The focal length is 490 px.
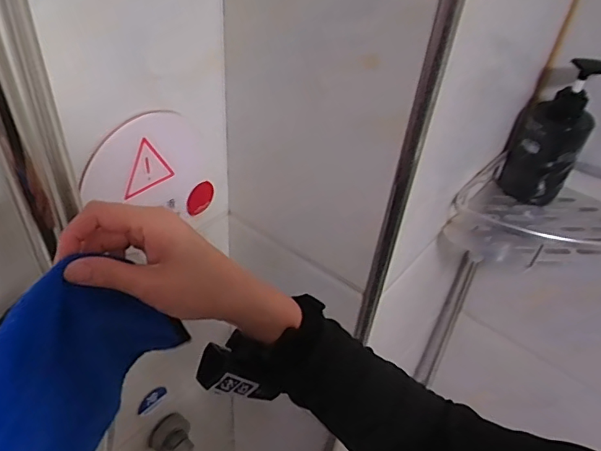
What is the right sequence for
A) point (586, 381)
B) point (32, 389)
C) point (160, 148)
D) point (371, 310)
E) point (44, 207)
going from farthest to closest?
1. point (586, 381)
2. point (371, 310)
3. point (160, 148)
4. point (44, 207)
5. point (32, 389)

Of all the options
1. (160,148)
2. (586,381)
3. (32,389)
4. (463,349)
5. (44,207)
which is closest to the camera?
(32,389)

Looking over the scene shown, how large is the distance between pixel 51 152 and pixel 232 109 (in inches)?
7.97

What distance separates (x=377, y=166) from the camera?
42.2 cm

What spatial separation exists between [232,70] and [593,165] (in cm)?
45.8

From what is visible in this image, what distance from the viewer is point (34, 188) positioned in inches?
12.70

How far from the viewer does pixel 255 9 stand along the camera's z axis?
418 mm

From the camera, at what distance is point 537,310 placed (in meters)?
0.785

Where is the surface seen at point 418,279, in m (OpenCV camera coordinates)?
(0.200, 0.093, 0.860)

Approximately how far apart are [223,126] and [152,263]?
23.1 centimetres

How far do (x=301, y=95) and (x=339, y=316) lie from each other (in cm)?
25.2

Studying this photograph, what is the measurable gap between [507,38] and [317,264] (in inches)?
13.48

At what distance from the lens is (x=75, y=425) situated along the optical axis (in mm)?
360

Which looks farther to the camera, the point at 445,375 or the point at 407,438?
the point at 445,375

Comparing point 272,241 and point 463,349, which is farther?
point 463,349

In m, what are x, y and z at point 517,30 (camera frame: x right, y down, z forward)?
(0.245, -0.220, 0.577)

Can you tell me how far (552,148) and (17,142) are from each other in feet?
1.818

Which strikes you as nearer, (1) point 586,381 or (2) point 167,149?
(2) point 167,149

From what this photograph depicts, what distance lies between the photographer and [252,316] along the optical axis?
13.41 inches

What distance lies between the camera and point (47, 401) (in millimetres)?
314

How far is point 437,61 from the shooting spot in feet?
1.175

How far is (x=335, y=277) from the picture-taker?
0.532 m

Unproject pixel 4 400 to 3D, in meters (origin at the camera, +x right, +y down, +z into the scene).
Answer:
(-0.175, 0.103, 0.279)
